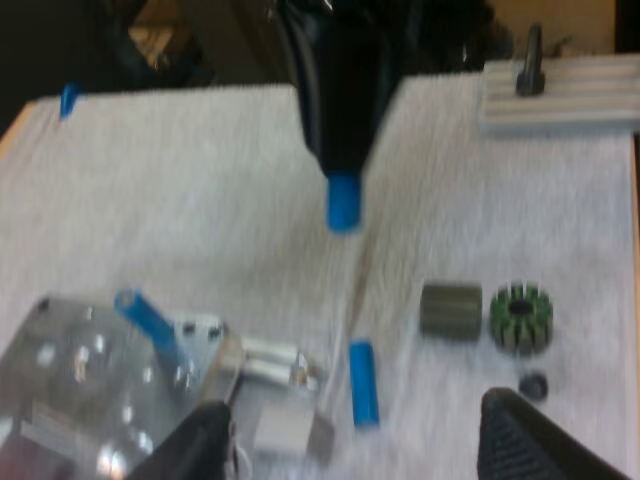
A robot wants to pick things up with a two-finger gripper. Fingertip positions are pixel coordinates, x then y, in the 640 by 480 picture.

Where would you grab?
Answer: [[502, 370], [561, 303]]

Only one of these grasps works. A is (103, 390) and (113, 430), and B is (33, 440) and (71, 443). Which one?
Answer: B

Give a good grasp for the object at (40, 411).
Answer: [[45, 469], [65, 396]]

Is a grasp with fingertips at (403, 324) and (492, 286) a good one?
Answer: Yes

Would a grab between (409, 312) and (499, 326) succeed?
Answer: No

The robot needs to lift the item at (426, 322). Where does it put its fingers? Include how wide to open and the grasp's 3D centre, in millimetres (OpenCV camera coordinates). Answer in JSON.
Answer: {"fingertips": [[417, 359], [480, 276]], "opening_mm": 82, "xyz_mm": [88, 49, 452]}

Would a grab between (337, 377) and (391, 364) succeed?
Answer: Yes

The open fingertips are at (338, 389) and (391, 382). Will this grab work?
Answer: Yes

